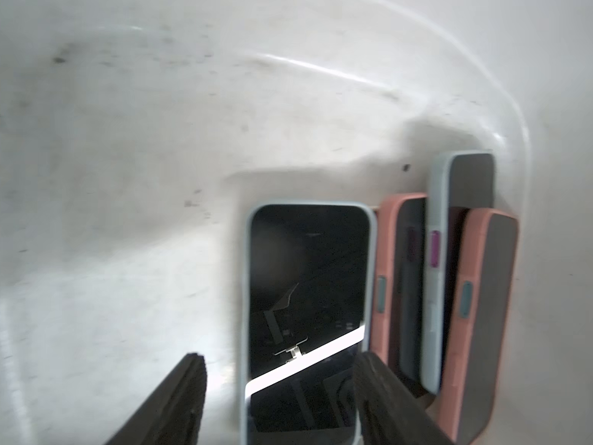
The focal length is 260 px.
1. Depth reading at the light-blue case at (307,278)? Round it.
14 cm
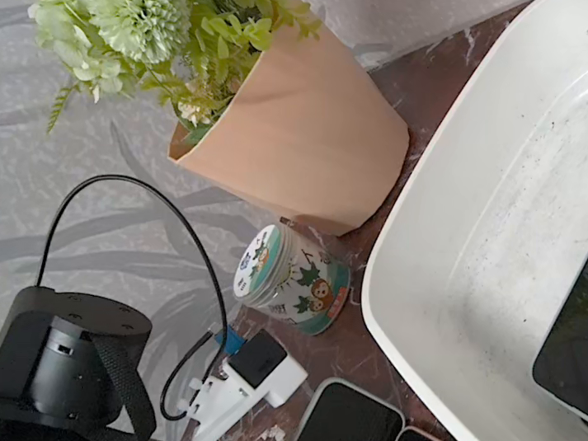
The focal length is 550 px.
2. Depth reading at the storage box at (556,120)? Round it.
43 cm
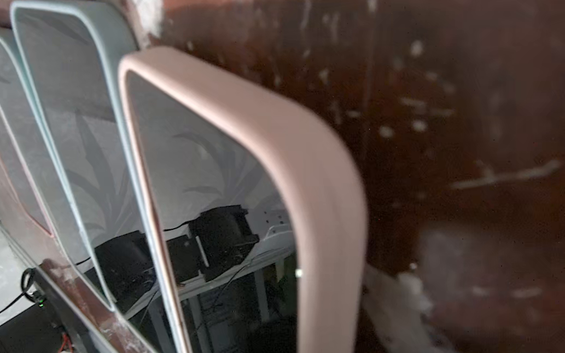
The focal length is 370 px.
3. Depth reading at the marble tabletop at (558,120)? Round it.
5 cm
